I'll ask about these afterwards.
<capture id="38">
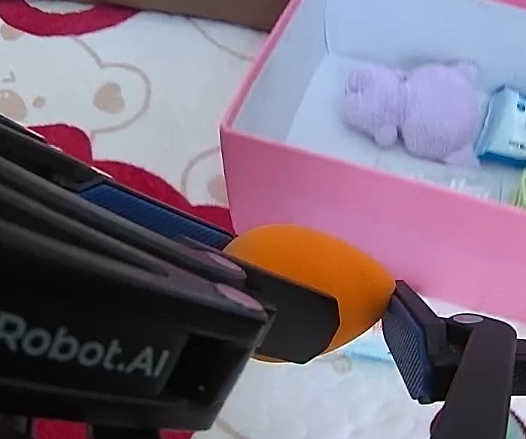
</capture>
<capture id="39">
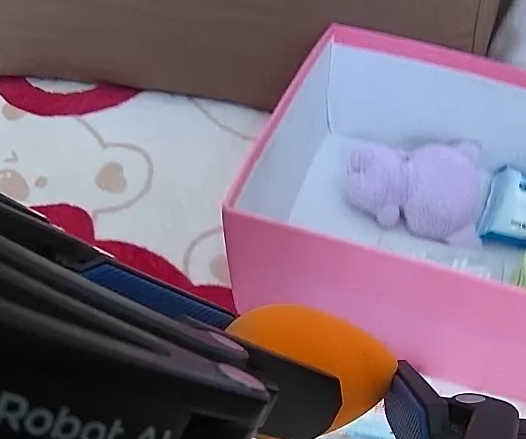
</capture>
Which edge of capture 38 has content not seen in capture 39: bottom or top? Bottom
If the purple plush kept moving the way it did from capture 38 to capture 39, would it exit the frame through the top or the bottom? The bottom
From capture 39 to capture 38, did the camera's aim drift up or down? Down
